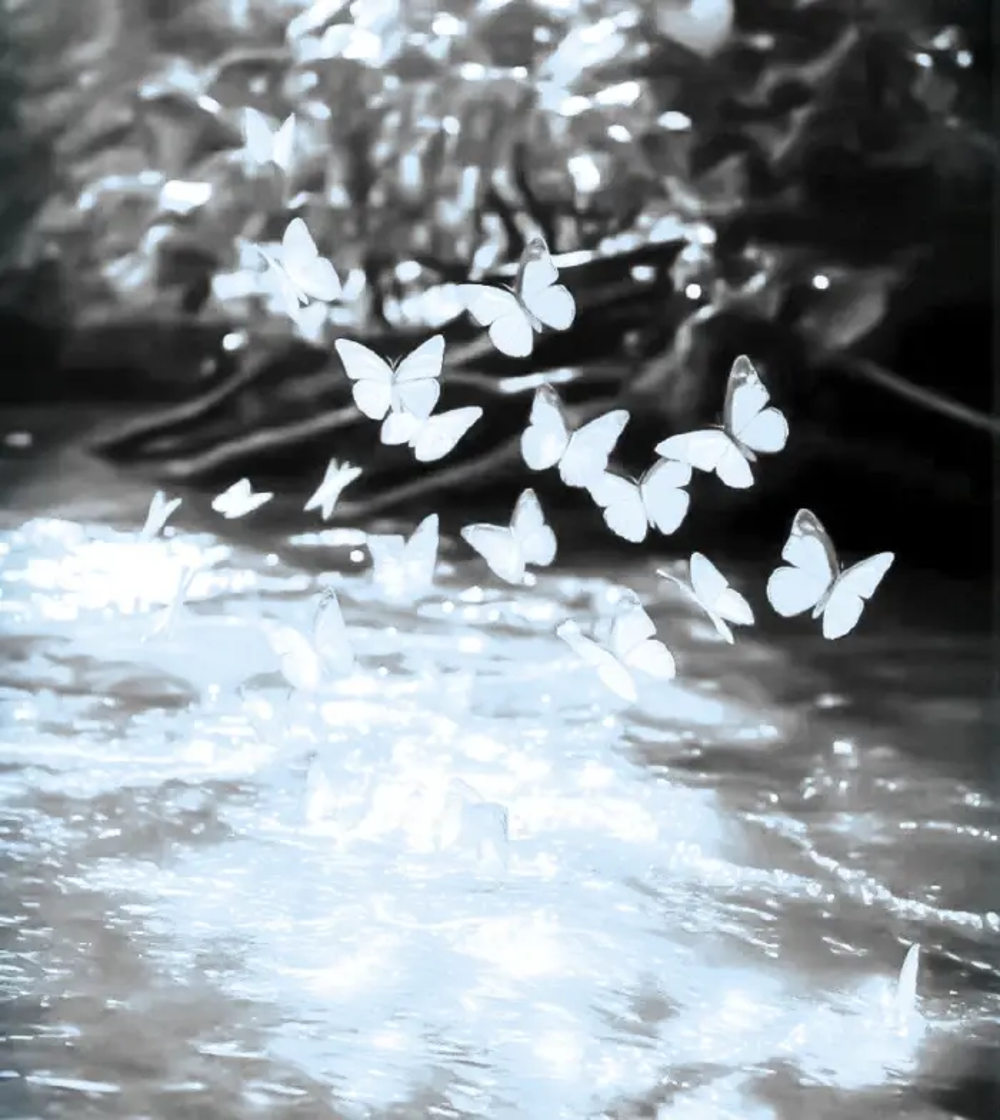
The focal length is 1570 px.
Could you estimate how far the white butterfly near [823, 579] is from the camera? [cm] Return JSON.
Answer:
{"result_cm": 75.7}
